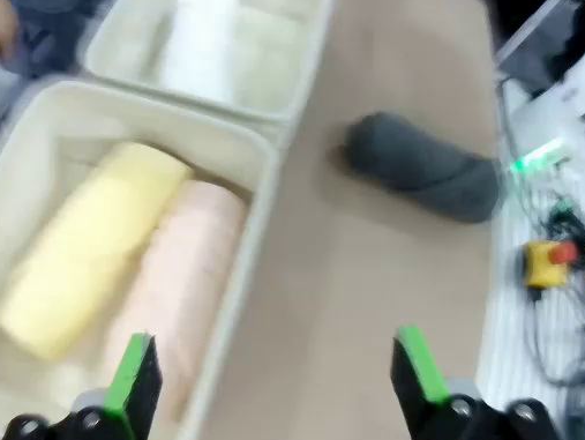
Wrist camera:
- What's the camera depth reading for the spot at (276,305)? Answer in cm.
- Roughly 42.5 cm.
- Which is farther out, the dark grey towel at (426,165) or the spot at (234,402)?
- It's the dark grey towel at (426,165).
- For the log: distance between the spot at (234,402) and the dark grey towel at (426,165)? Answer in cm.
- approx 32.7 cm
- The spot at (572,67) — depth? Answer in cm.
- Its depth is about 65.0 cm.
